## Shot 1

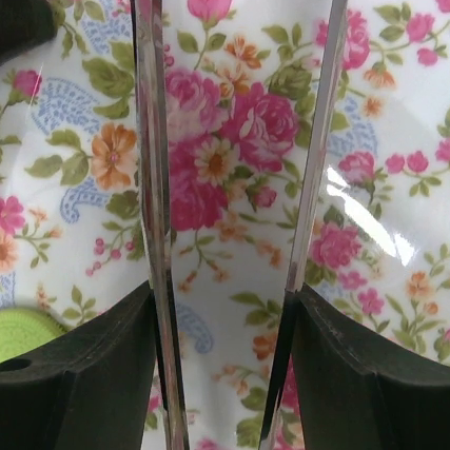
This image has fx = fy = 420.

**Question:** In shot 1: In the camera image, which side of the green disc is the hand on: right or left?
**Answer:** Right

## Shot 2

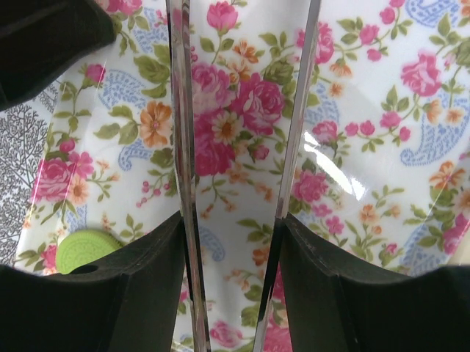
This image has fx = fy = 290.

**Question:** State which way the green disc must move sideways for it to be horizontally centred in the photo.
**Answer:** Right

